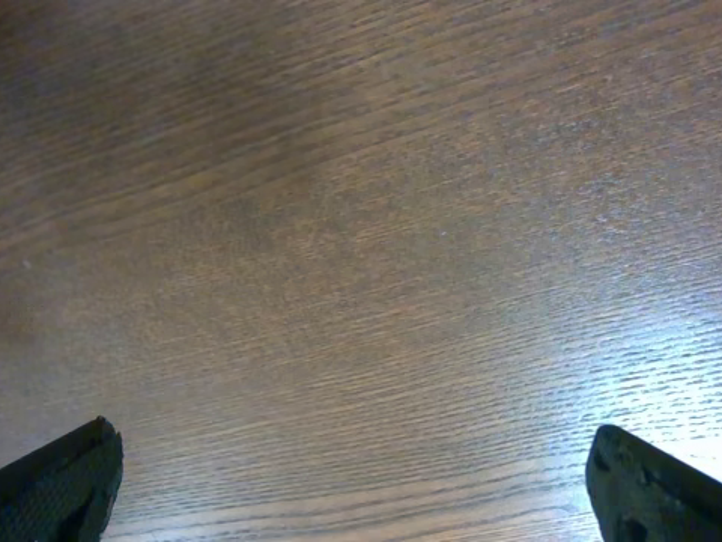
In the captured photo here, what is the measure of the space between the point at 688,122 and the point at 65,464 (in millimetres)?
214

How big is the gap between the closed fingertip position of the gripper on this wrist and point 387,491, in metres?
0.138

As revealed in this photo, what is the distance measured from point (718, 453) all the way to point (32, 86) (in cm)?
32.5

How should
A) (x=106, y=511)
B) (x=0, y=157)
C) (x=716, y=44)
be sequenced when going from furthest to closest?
(x=0, y=157) → (x=716, y=44) → (x=106, y=511)

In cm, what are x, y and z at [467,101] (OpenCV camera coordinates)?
(4.1, -6.5, 18.7)

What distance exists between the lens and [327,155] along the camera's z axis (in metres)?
0.197

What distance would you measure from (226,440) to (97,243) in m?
0.106

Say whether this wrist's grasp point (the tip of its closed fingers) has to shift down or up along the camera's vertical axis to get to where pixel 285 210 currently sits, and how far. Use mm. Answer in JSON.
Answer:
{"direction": "up", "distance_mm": 60}

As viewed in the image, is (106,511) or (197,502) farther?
(197,502)

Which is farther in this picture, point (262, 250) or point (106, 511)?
point (262, 250)

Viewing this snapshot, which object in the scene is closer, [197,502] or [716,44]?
[716,44]

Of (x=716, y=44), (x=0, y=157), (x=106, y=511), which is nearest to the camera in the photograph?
(x=106, y=511)

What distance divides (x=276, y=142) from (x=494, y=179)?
0.290ft

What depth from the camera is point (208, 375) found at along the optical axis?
0.218 meters

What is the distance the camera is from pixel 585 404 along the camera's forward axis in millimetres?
200

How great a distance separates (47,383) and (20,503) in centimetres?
19.3

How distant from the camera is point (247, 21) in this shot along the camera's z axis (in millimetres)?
192

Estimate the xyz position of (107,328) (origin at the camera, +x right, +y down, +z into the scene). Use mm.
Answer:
(-116, 27, 220)

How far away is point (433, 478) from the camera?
0.213m

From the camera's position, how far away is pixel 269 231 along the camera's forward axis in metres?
0.204

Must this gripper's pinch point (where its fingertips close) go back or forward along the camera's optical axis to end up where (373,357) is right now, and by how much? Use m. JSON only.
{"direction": "forward", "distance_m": 0.113}

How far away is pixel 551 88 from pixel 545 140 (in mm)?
19

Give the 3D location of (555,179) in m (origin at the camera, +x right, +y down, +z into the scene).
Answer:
(0.075, -0.035, 0.188)

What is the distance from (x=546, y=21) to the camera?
18.0 centimetres

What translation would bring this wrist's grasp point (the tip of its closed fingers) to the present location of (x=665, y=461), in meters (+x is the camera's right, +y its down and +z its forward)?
(0.049, -0.005, -0.019)

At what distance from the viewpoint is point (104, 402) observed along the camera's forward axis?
0.227m

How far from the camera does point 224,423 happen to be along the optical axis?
0.725 ft
